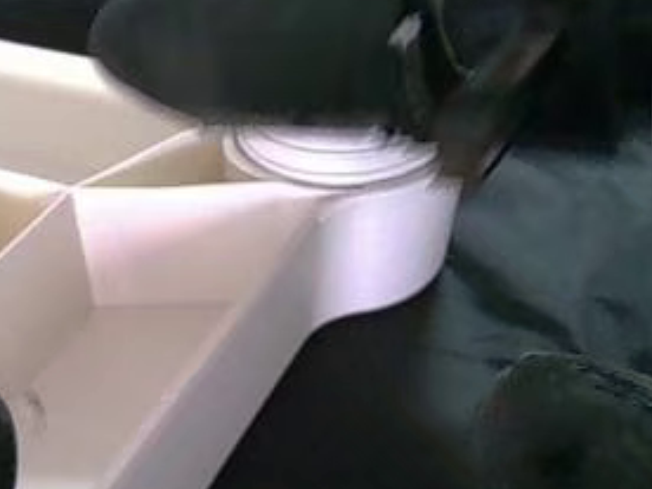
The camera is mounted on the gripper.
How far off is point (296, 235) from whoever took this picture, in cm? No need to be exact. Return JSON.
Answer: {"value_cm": 21}
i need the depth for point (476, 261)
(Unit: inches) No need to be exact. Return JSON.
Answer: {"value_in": 10}
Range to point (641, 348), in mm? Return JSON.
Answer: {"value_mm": 240}
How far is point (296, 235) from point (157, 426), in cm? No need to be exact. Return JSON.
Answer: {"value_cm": 6}
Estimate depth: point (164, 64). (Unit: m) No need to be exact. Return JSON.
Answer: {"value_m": 0.21}
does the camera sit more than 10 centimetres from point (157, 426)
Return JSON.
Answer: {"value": true}
